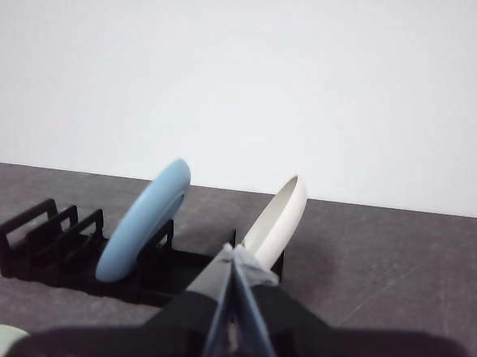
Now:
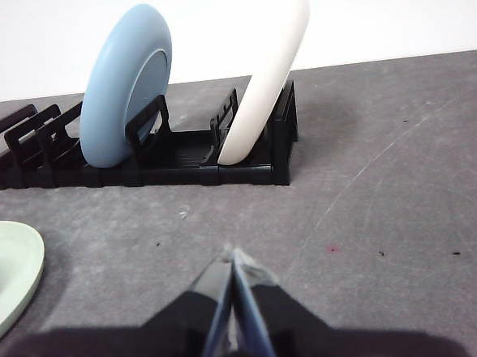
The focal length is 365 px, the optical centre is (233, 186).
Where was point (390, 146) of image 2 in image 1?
[358, 308]
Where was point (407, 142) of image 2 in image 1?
[373, 308]
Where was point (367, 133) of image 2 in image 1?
[340, 289]
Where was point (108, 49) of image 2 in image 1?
[141, 202]
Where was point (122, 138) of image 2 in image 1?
[133, 262]
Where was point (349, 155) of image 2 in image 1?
[323, 311]
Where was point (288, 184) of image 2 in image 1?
hidden
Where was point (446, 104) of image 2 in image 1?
[410, 271]
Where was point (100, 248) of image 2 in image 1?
out of view
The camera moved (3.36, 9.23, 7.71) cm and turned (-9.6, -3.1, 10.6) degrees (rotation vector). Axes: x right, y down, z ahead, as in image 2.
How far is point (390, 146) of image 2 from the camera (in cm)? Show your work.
Match in image 1: (358, 308)
Lens distortion: small
Without the rotation = (358, 308) rotated by (9.6, 3.1, -10.6) degrees = (390, 219)
Disparity in y = 219 - 146 = 73 px
Pixels from centre = 219 - 186 = 33 px
Depth = (focal length × move down - pixels from centre × move ahead) / disparity = (365 × 9.23 - 33 × 7.71) / 73 = (3368.95 - 254.43) / 73 = 3114.52 / 73 = 42.7 cm
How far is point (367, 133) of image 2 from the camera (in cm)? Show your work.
Match in image 1: (340, 289)
Lens distortion: small
Without the rotation = (340, 289) rotated by (9.6, 3.1, -10.6) degrees = (370, 204)
Disparity in y = 204 - 133 = 71 px
Pixels from centre = 204 - 186 = 18 px
Depth = (focal length × move down - pixels from centre × move ahead) / disparity = (365 × 9.23 - 18 × 7.71) / 71 = (3368.95 - 138.78) / 71 = 3230.17 / 71 = 45.5 cm
